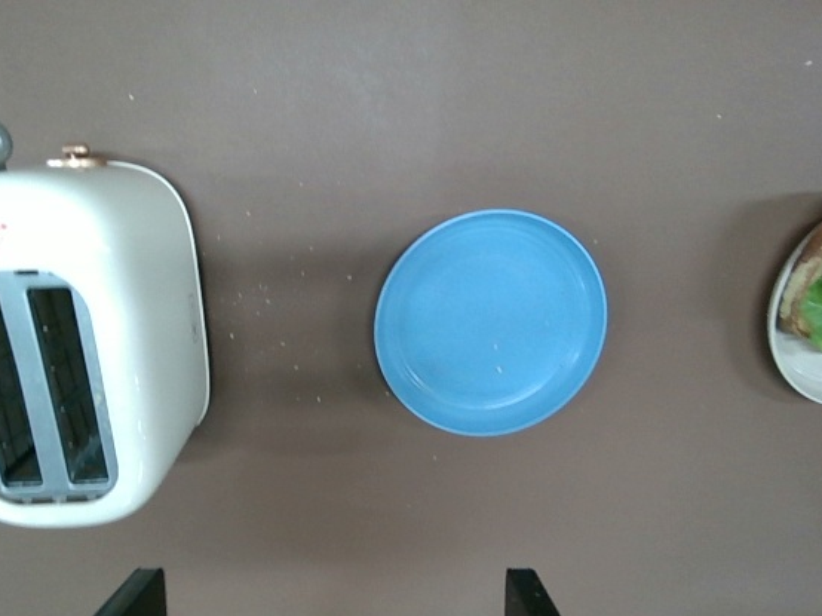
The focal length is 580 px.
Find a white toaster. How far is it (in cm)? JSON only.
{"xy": [48, 278], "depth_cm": 31.9}
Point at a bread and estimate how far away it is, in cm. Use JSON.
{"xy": [816, 259], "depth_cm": 46.6}
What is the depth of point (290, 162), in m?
0.46
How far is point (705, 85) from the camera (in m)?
0.45
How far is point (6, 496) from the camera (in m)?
0.37
